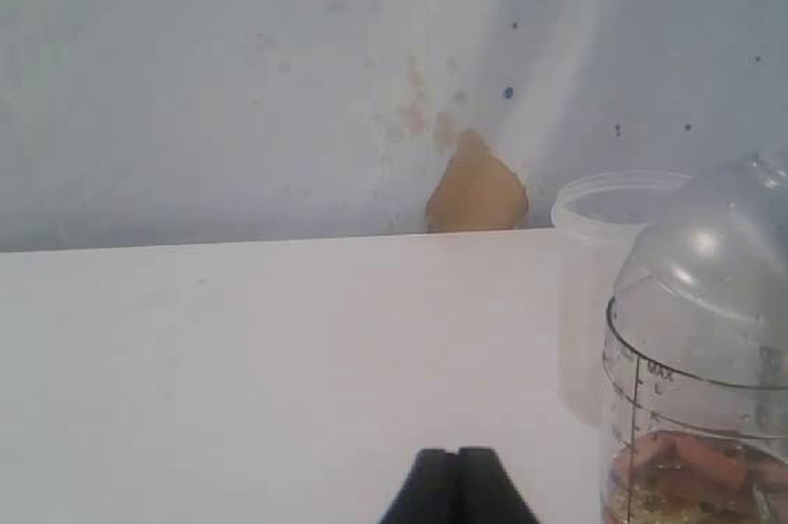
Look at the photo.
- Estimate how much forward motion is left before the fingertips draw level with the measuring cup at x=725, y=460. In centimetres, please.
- roughly 10.5 cm
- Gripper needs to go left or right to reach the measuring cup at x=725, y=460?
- right
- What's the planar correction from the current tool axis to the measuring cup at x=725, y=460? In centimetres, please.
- 9.6 cm to the right, 6.3 cm down
